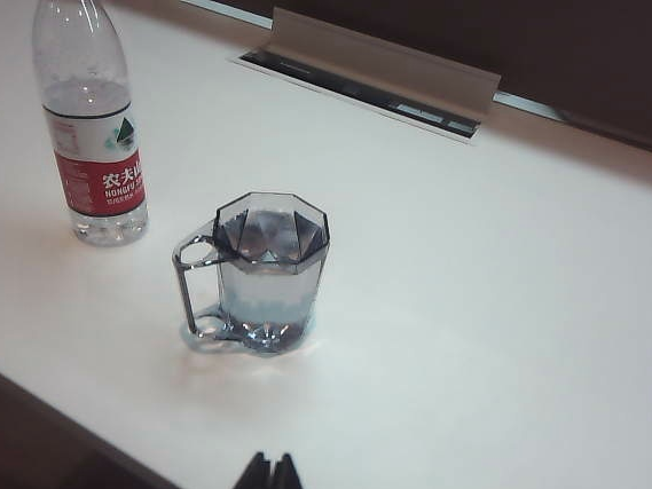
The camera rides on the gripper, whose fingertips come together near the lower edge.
Is the handle within a radius of 41 centimetres around the gripper fingertips?
(A) Yes
(B) No
=> (A) Yes
Is the mug within a radius of 70 centimetres around the gripper fingertips?
(A) No
(B) Yes
=> (B) Yes
Is the bottle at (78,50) within a radius of 50 centimetres around the gripper fingertips?
(A) Yes
(B) No
=> (A) Yes
